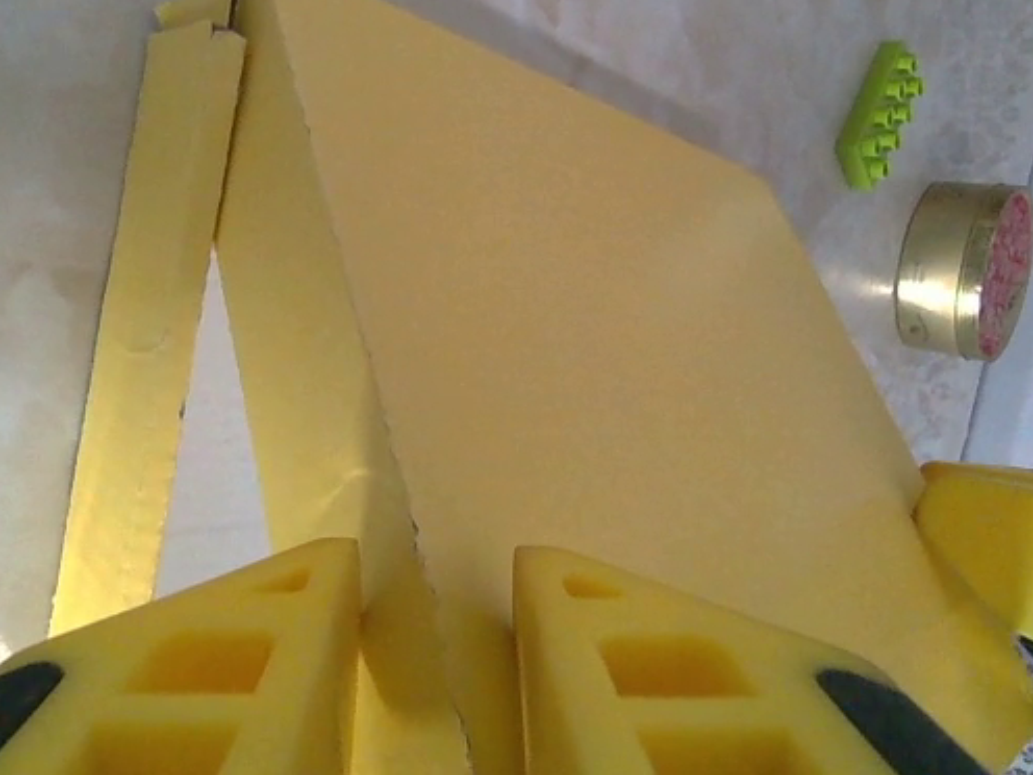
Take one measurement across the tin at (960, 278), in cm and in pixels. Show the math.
True size ≈ 9.3 cm
Edges: (946, 353), (980, 183)
Size in pixels = √((980 - 946)² + (353 - 183)²) = 173 px
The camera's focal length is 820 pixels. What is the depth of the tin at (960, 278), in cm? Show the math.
Distance from the camera = focal length · true size / size in pixels = 820 · 9.3 / 173 = 44.1 cm
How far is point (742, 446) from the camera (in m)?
0.17
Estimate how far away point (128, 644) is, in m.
0.07
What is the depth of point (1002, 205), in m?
0.42
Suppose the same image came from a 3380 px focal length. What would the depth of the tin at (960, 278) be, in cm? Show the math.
Distance from the camera = focal length · true size / size in pixels = 3380 · 9.3 / 173 = 181.7 cm
